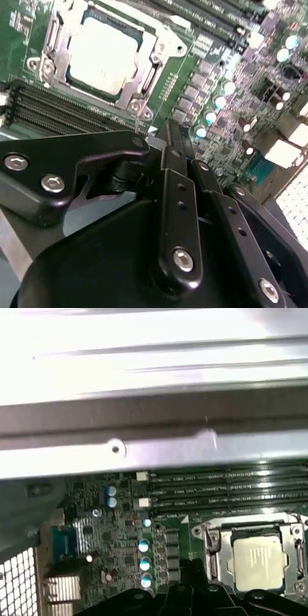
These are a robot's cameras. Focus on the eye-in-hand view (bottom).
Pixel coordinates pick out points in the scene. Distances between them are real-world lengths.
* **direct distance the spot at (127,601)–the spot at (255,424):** 8.2 cm
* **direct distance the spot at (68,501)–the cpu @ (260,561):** 16.3 cm
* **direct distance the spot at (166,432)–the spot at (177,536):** 16.0 cm
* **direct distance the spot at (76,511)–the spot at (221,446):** 17.7 cm
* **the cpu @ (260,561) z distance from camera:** 19.7 cm
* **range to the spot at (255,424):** 6.2 cm
